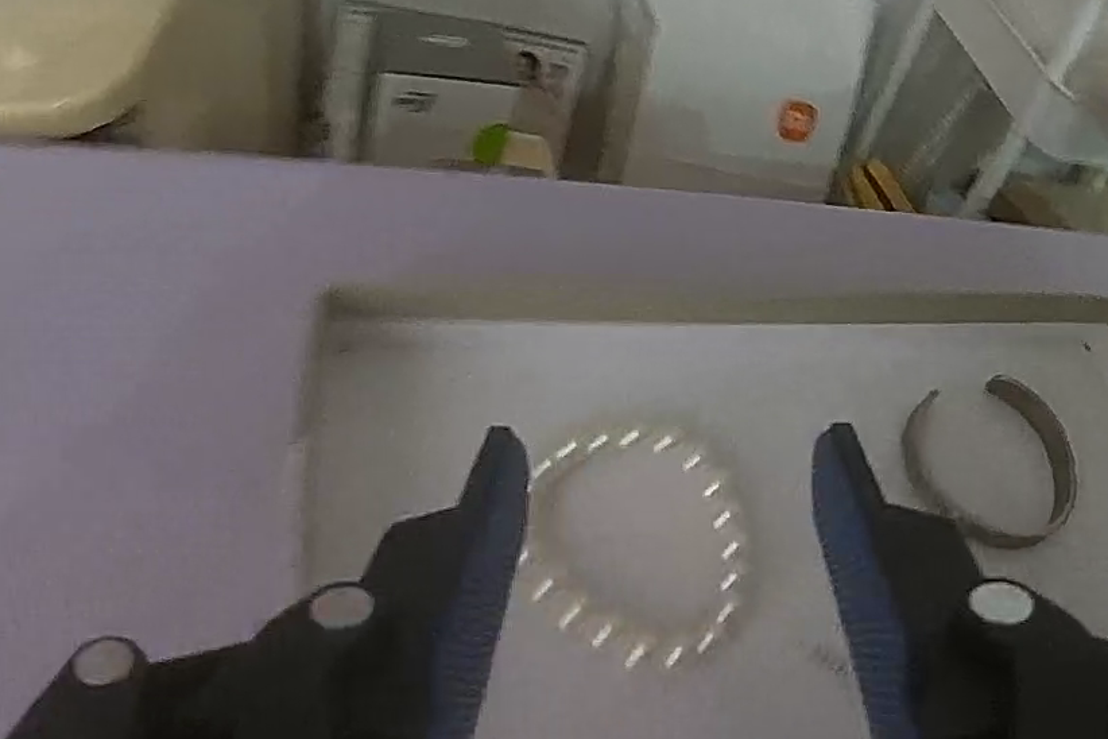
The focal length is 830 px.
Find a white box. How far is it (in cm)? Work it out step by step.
Position in the image: (739, 70)
Endpoints: (614, 54), (856, 89)
Size in pixels = √((856 − 614)² + (89 − 54)²) = 245 px
Actual size ≈ 23.4 cm
Depth = focal length × actual size ÷ size in pixels = 830 × 23.4 ÷ 245 = 79.3 cm
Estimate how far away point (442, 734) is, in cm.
6.6
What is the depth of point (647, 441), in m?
0.23
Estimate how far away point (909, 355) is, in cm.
27.2
